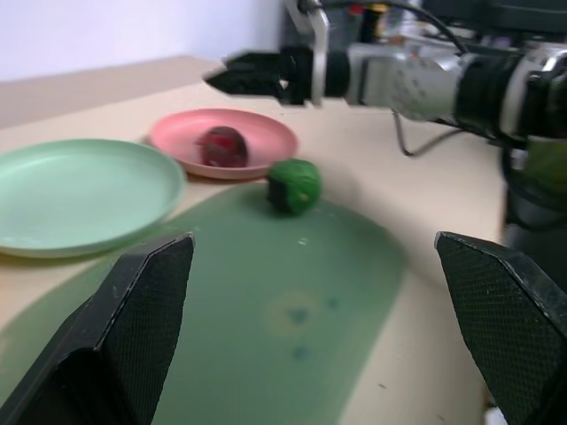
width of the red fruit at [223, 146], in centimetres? 5.2 centimetres
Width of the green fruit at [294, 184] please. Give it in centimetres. 5.2 centimetres
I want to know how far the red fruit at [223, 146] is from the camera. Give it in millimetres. 383 millimetres
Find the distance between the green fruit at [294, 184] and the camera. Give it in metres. 0.328 metres
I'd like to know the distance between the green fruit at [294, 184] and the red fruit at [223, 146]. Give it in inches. 4.1 inches
